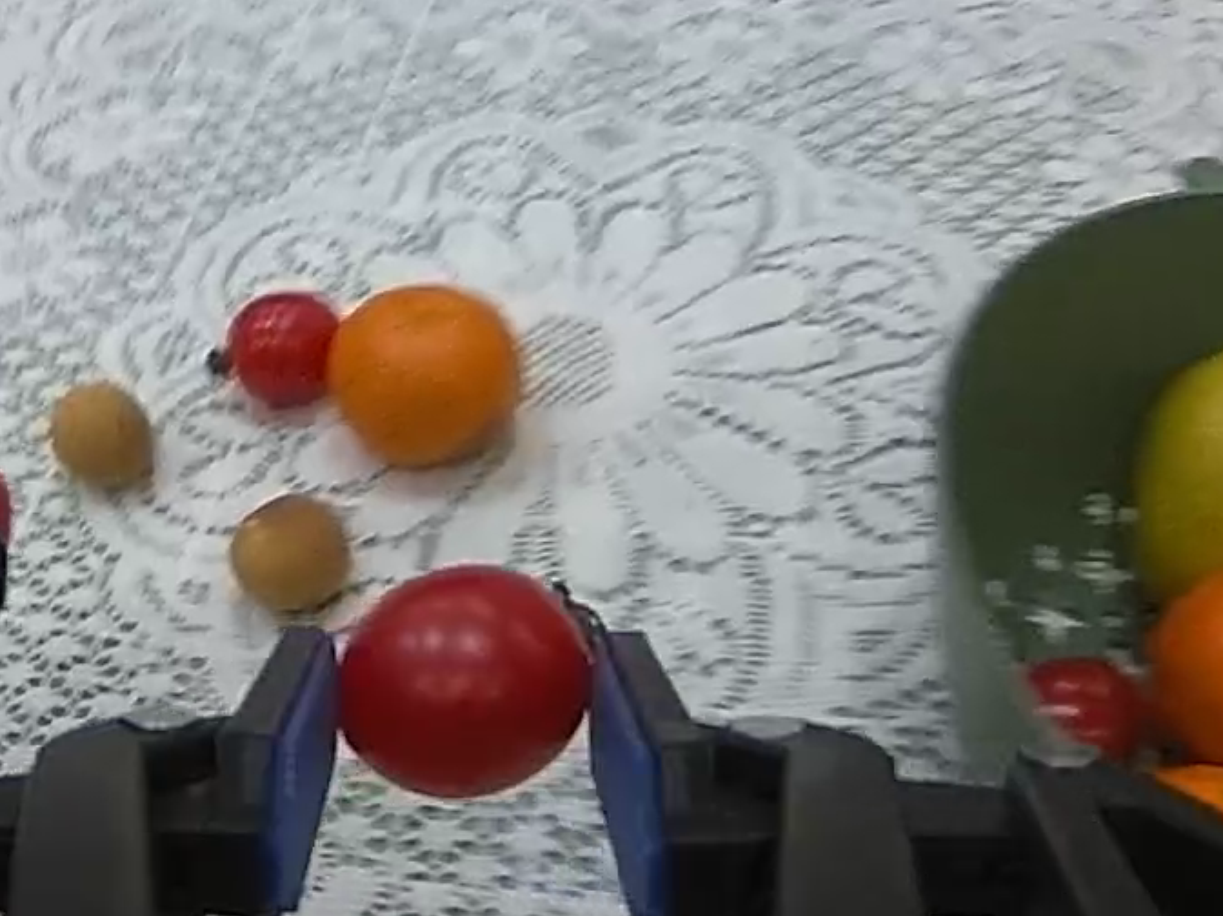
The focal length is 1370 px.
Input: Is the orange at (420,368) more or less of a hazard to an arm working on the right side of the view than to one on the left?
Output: Less.
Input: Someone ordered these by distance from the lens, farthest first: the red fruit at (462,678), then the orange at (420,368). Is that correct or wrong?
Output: Wrong.
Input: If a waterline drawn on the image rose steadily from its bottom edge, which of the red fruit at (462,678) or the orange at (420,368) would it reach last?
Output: The orange.
